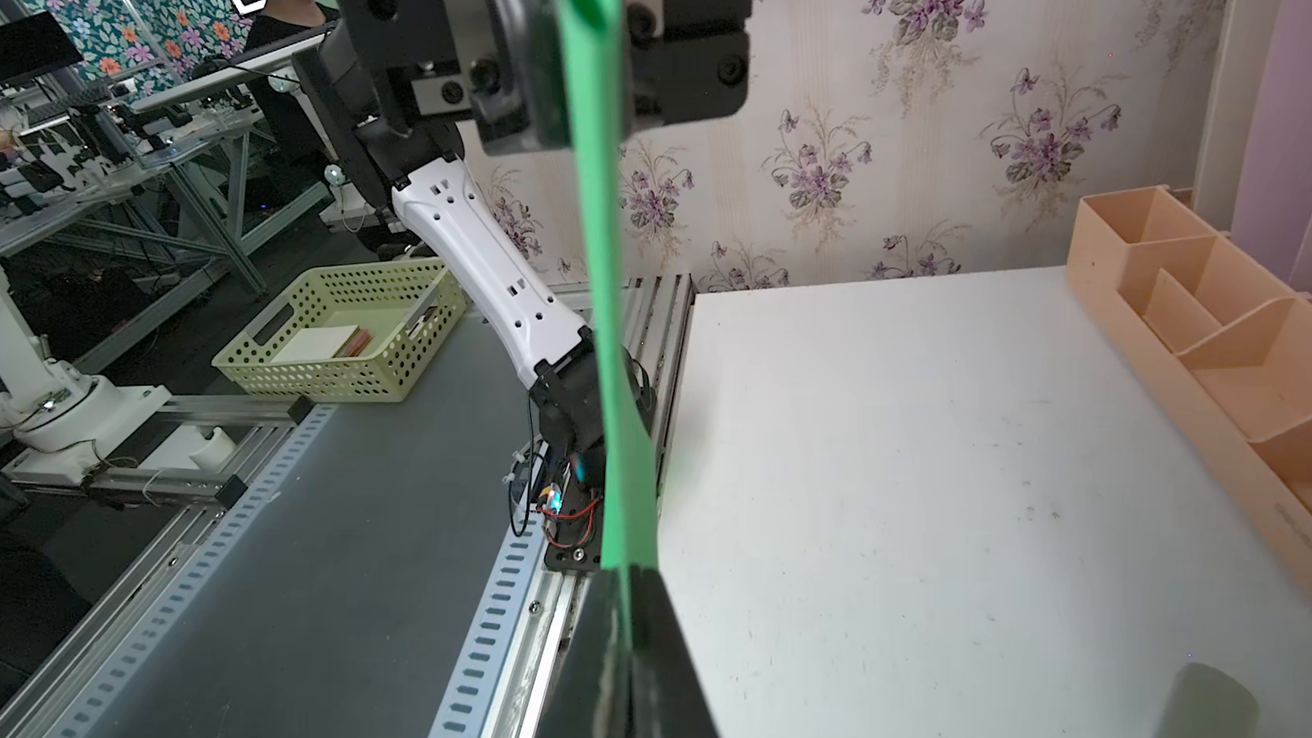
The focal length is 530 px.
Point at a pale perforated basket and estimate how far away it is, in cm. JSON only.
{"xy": [382, 289], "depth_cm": 85.7}
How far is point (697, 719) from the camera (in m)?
0.064
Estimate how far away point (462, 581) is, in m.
0.476
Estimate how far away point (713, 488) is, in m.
0.490
